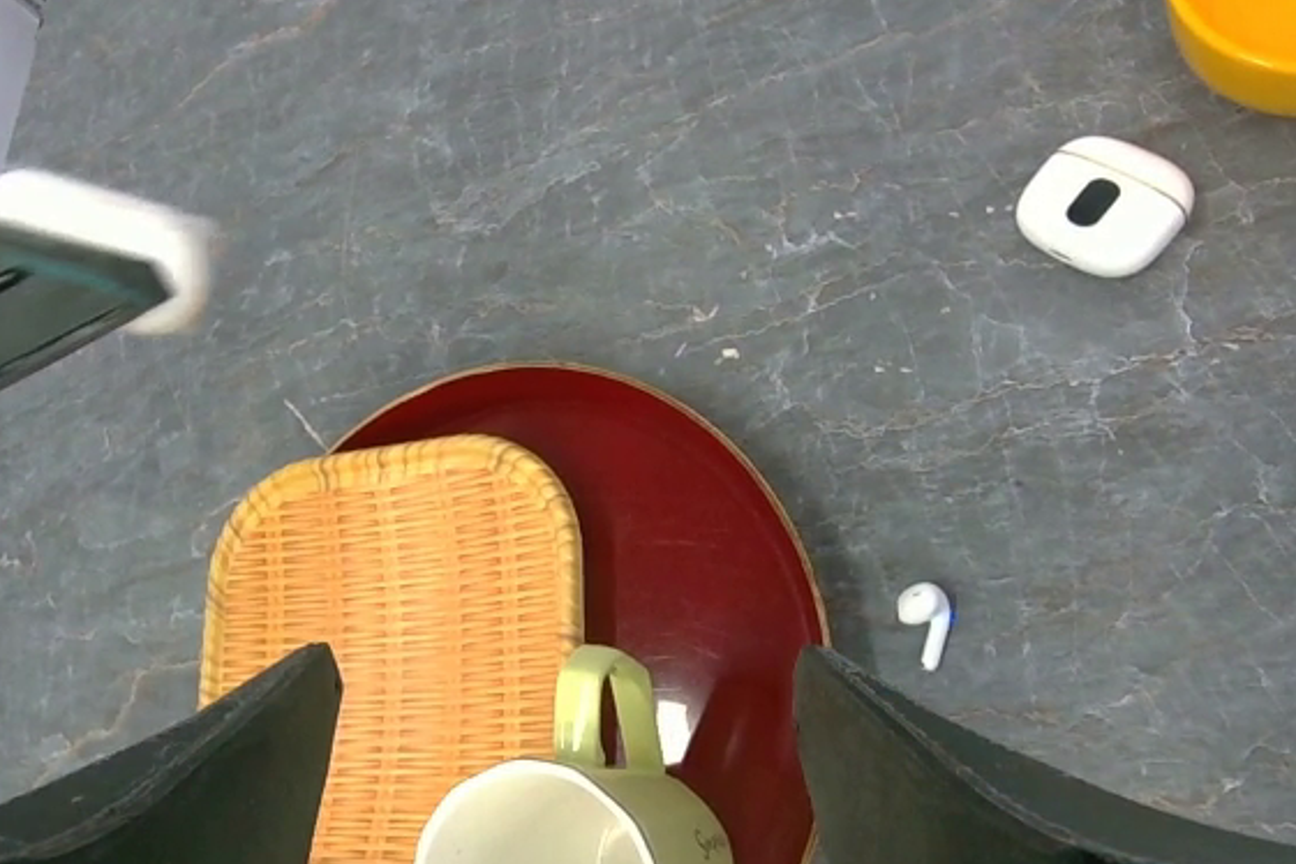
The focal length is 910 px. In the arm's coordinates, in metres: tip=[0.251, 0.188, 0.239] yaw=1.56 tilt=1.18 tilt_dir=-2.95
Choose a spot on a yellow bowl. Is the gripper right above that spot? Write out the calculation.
Yellow bowl: at (1218, 35)
Going straight down, the gripper lands at: (828, 734)
Gap right in the image ≈ 0.151 m
Gap up in the image ≈ 0.211 m
Image right, in the arm's axes = (cos(yaw), sin(yaw)) = (cos(1.56), sin(1.56)) = (0.011, 1.000)
Image up, in the arm's axes = (-sin(yaw), cos(yaw)) = (-1.000, 0.011)
Move = gap right * image right + gap up * image up = 0.151 * (0.011, 1.000) + 0.211 * (-1.000, 0.011) = (-0.209, 0.153) m
Goal = tip + move = (0.251, 0.188) + (-0.209, 0.153) = (0.042, 0.341) m
Distance to move = sqrt((-0.209)^2 + 0.153^2) = 0.259 m
Lined up (within 0.02 m)? 0.259 >= 0.02, so no
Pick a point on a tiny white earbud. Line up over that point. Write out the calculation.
Tiny white earbud: at (920, 606)
Going straight down, the gripper lands at: (828, 734)
Gap right in the image ≈ 0.039 m
Gap up in the image ≈ 0.044 m
Image right, in the arm's axes = (cos(yaw), sin(yaw)) = (cos(1.56), sin(1.56)) = (0.011, 1.000)
Image up, in the arm's axes = (-sin(yaw), cos(yaw)) = (-1.000, 0.011)
Move = gap right * image right + gap up * image up = 0.039 * (0.011, 1.000) + 0.044 * (-1.000, 0.011) = (-0.044, 0.039) m
Goal = tip + move = (0.251, 0.188) + (-0.044, 0.039) = (0.207, 0.227) m
Distance to move = sqrt((-0.044)^2 + 0.039^2) = 0.059 m
Lined up to begin with (within 0.02 m)? 0.059 >= 0.02, so no
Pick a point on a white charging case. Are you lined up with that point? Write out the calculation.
White charging case: at (1105, 204)
Going straight down, the gripper lands at: (828, 734)
Gap right in the image ≈ 0.118 m
Gap up in the image ≈ 0.181 m
Image right, in the arm's axes = (cos(yaw), sin(yaw)) = (cos(1.56), sin(1.56)) = (0.011, 1.000)
Image up, in the arm's axes = (-sin(yaw), cos(yaw)) = (-1.000, 0.011)
Move = gap right * image right + gap up * image up = 0.118 * (0.011, 1.000) + 0.181 * (-1.000, 0.011) = (-0.180, 0.120) m
Goal = tip + move = (0.251, 0.188) + (-0.180, 0.120) = (0.071, 0.308) m
Distance to move = sqrt((-0.180)^2 + 0.120^2) = 0.216 m
Lined up (within 0.02 m)? 0.216 >= 0.02, so no
